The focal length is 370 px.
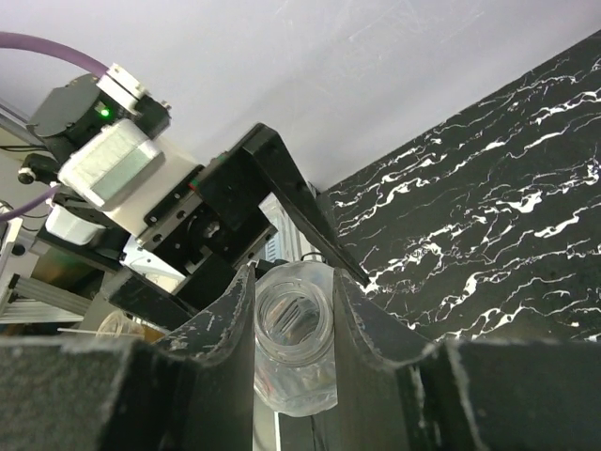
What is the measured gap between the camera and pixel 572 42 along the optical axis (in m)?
0.594

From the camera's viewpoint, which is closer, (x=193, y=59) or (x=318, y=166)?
(x=193, y=59)

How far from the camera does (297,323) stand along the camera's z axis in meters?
0.155

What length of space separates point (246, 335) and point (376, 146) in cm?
69.1

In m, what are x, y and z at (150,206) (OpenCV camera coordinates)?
(-0.091, -0.014, 0.218)

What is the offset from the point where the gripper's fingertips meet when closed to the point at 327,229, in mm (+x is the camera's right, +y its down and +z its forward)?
(17, -19, 100)

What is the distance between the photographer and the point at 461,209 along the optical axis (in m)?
0.563

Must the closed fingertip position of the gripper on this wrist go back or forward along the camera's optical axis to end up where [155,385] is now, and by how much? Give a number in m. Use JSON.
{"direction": "back", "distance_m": 0.116}

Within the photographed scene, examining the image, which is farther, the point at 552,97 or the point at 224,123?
the point at 224,123

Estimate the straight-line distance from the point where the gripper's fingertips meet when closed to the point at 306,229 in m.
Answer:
0.109

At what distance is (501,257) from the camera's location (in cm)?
49.1

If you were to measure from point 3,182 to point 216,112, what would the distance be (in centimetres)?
137.5

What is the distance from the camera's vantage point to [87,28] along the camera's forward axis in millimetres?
550

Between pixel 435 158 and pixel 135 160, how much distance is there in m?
0.563

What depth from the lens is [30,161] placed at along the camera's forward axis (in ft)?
3.949

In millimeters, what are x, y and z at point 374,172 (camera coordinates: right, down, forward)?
(136, -111, 715)

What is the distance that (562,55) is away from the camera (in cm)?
59.2

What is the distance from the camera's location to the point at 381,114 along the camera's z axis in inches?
27.54

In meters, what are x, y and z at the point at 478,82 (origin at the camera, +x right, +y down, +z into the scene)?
(0.310, -0.262, 0.648)

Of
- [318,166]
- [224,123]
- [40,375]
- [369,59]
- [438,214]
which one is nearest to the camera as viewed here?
[40,375]

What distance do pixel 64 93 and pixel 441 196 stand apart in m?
0.524

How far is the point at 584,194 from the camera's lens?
469 mm

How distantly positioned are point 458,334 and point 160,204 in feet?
1.357

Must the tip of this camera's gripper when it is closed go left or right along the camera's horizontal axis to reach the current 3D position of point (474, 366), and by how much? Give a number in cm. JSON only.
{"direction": "right", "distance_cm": 1.7}

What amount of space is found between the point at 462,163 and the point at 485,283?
0.214 metres

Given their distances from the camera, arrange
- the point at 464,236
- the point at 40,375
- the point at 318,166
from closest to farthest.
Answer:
the point at 40,375 < the point at 464,236 < the point at 318,166
